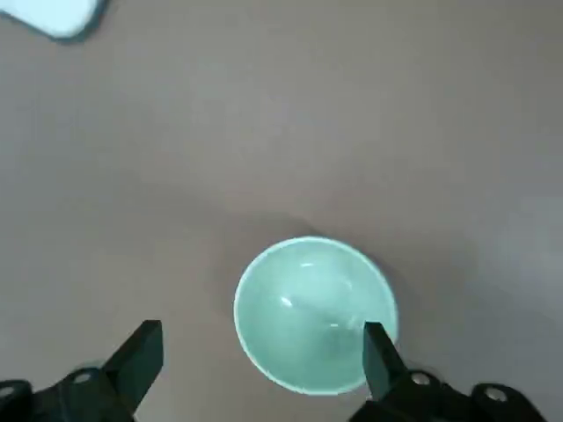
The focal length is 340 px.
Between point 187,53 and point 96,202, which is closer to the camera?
point 187,53

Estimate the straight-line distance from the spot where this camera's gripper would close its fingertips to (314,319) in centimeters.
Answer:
16.2

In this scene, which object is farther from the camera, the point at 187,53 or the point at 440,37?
the point at 187,53

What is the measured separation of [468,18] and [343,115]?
12.4 cm

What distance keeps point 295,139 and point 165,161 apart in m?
0.127

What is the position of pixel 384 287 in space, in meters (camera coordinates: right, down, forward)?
(0.081, 0.057, 0.271)

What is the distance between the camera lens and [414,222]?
0.293 meters

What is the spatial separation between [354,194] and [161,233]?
18.9 cm

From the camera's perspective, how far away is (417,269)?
0.295 m

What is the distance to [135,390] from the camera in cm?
11.5

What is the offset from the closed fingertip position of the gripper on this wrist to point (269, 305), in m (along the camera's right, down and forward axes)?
(-0.004, 0.030, 0.152)

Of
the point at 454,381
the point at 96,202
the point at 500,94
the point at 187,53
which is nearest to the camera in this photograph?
the point at 500,94

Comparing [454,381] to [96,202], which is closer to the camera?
[454,381]

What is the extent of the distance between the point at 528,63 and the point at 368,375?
28.2 cm

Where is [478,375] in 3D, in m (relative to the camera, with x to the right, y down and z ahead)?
(0.169, 0.138, 0.292)

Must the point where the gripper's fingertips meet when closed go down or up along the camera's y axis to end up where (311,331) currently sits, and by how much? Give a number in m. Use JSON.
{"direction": "down", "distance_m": 0.054}

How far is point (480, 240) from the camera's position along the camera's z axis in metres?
0.285

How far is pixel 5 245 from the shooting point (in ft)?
1.210

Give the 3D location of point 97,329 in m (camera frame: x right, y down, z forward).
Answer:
(-0.195, 0.119, 0.356)

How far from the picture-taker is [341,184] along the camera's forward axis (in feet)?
0.990

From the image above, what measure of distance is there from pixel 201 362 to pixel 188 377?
0.022 meters

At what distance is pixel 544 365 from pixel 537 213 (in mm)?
127

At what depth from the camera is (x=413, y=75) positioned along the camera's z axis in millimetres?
285

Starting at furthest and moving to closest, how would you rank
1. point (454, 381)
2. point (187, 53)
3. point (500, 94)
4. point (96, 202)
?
1. point (96, 202)
2. point (187, 53)
3. point (454, 381)
4. point (500, 94)

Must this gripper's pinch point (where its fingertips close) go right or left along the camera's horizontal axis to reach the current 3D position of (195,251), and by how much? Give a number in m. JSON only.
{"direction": "left", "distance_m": 0.076}

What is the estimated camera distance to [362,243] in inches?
11.90

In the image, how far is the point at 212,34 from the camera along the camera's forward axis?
12.31 inches
